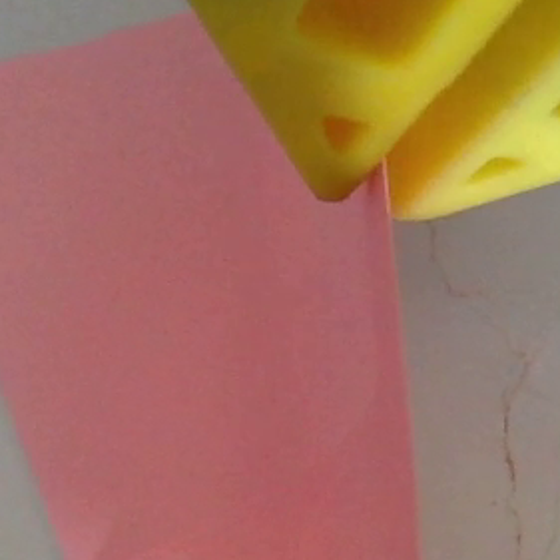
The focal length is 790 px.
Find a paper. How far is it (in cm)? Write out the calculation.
Position in the image: (188, 317)
Edge pixels: (52, 523), (405, 401)
Size in the image = sqrt((405 - 52)^2 + (523 - 401)^2) = 373 px
Real size ≈ 5.6 cm
Distance from the camera = focal length * real size / size in the image = 790 * 5.6 / 373 = 11.9 cm
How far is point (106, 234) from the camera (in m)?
0.137
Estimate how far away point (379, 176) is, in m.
0.084
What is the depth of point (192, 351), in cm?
12.7
